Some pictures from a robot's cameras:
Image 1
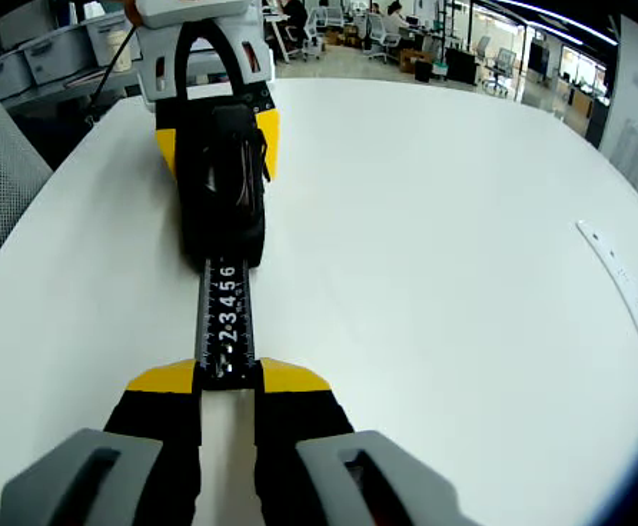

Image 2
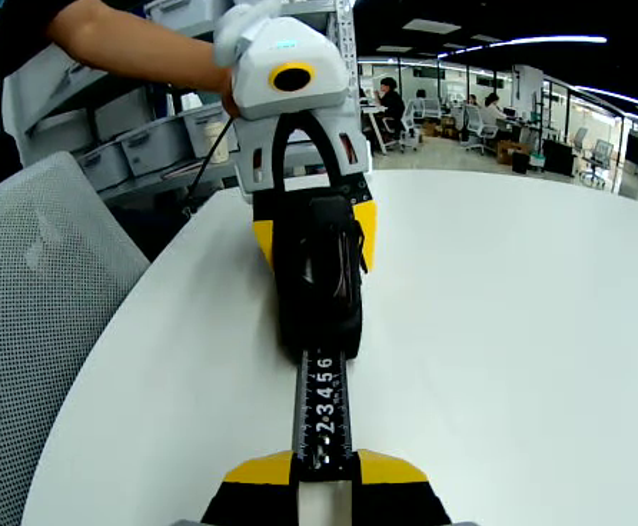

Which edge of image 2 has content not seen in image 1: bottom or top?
Top
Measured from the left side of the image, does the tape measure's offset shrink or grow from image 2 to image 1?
Shrink
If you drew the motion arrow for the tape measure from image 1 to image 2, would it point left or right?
Right
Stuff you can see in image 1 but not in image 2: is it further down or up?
Down
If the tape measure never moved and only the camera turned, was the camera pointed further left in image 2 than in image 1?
Yes
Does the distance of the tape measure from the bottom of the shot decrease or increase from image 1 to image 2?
Decrease
